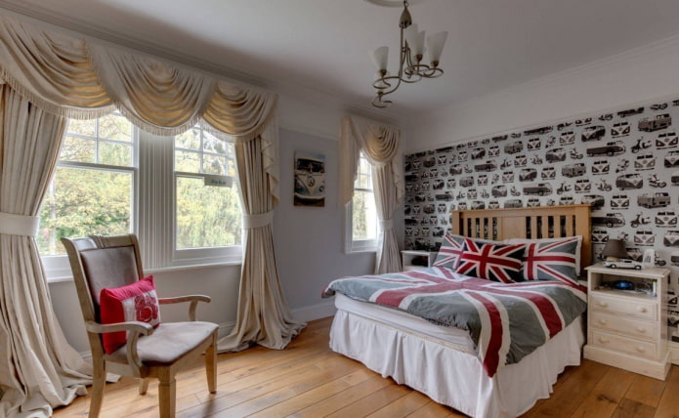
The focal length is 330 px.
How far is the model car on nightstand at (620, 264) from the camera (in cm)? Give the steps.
Edges: (604, 263), (642, 265)
Real span ≈ 30.0 cm
Span in the image = √((642 - 604)² + (265 - 263)²) = 38 px
Depth = focal length · real span / span in the image = 330 · 30.0 / 38 = 260.5 cm
